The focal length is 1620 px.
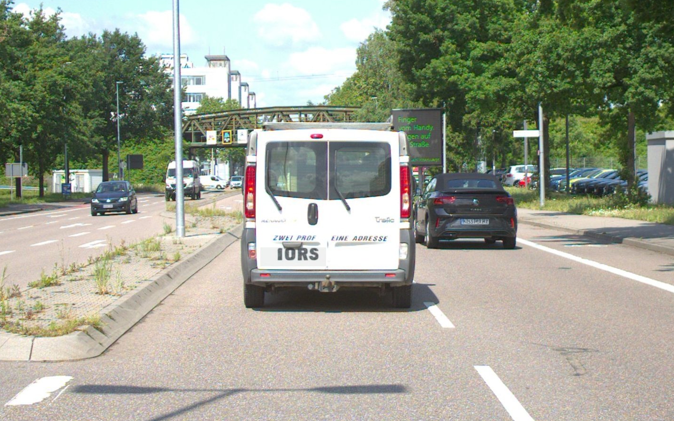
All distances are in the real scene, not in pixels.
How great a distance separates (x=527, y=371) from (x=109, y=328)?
376 cm

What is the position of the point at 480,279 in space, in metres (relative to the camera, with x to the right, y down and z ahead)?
(1.98, 0.95, 22.44)

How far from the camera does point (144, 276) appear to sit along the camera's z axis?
20384 mm

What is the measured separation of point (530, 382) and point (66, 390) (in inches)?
131

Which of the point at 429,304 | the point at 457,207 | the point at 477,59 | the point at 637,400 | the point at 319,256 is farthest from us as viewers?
the point at 477,59

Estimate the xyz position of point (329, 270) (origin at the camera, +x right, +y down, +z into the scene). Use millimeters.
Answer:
(-76, 614, 16599)

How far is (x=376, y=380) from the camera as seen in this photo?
38.8 feet

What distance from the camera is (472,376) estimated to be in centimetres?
1203

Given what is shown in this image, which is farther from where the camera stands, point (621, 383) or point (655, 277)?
point (655, 277)

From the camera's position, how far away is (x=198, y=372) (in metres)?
12.1

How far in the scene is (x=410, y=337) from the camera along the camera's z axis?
14714 millimetres

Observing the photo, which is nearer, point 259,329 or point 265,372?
point 265,372

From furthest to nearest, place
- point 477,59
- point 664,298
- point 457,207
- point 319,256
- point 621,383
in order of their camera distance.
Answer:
point 477,59
point 457,207
point 664,298
point 319,256
point 621,383

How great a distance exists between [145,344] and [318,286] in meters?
2.96

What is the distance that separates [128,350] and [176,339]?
3.06ft

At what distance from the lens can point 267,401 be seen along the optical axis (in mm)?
10729

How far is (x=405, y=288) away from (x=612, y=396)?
6064 millimetres

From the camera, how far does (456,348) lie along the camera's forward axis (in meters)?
13.9

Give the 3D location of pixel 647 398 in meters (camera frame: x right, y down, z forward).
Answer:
(2.11, 1.27, 11.05)

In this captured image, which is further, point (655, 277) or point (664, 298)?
point (655, 277)

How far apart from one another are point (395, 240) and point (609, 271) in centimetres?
888

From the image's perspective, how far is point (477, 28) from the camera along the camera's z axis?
6878cm

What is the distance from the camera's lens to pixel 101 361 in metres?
12.8
